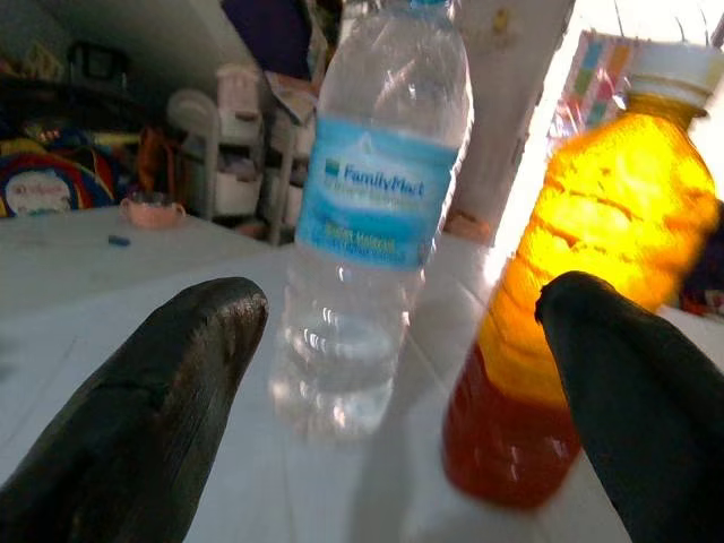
nearer of point 585,412 and point 326,489 = Point 585,412
point 209,453 camera depth = 76 mm
point 364,523 depth estimate = 217 mm
camera-nearest of point 169,398 and point 242,317 = Point 169,398
estimated 3D distance, point 326,489 to point 209,453 = 174 mm
distance camera to point 151,370 = 62 mm
